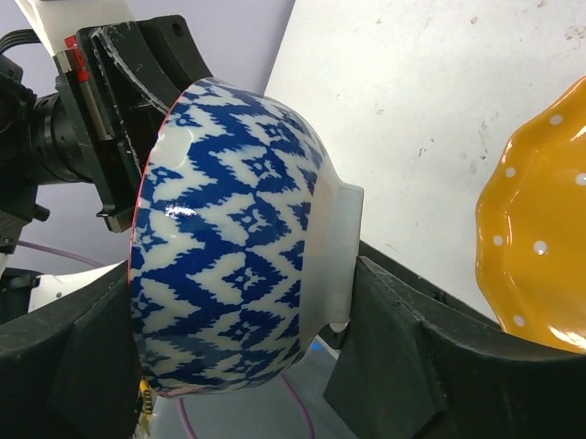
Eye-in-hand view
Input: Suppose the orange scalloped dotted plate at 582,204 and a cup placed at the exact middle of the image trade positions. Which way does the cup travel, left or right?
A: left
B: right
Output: B: right
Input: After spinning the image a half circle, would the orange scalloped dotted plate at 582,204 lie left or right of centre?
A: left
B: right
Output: A: left
